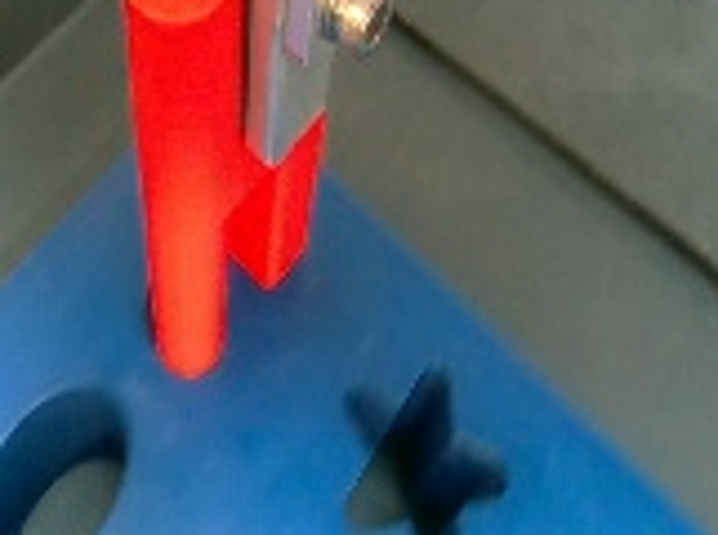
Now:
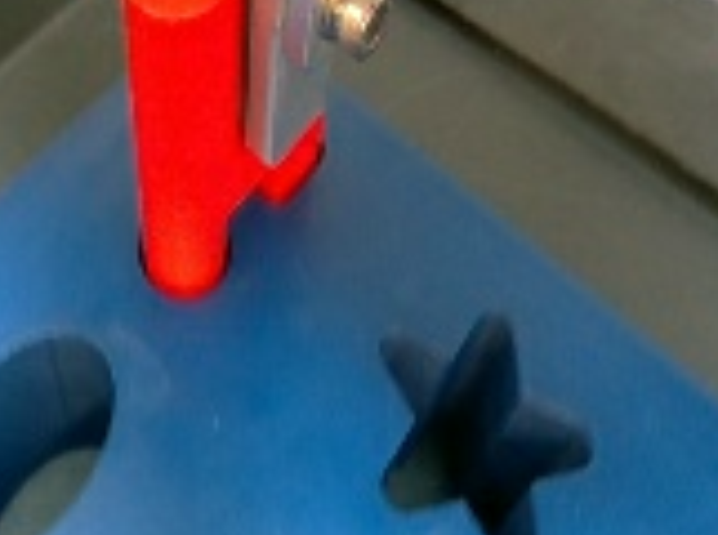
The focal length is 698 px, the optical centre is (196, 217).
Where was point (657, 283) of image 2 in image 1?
[580, 280]
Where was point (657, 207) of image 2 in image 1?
[584, 213]
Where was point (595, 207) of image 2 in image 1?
[532, 213]
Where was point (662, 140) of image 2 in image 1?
[590, 156]
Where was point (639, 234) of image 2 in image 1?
[568, 237]
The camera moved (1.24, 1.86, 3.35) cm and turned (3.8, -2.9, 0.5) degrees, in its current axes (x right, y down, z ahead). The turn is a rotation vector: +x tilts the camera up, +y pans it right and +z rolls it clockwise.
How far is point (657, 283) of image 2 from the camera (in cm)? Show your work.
Same point in image 1: (580, 280)
Lens distortion: small, but non-square pixels can throw off triangulation
Depth by eye ~ 22.5 cm
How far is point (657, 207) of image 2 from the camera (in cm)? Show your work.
Same point in image 1: (584, 213)
Lens distortion: small
Without the rotation = (584, 213) rotated by (-3.8, 2.9, -0.5) degrees = (632, 256)
Disparity in y = 256 - 207 = 49 px
Pixels from centre = 256 - 217 = 39 px
Depth = (focal length * move down - pixels from centre * move ahead) / disparity = (698 * 1.86 - 39 * 3.35) / 49 = (1298.28 - 130.65) / 49 = 1167.63 / 49 = 23.8 cm
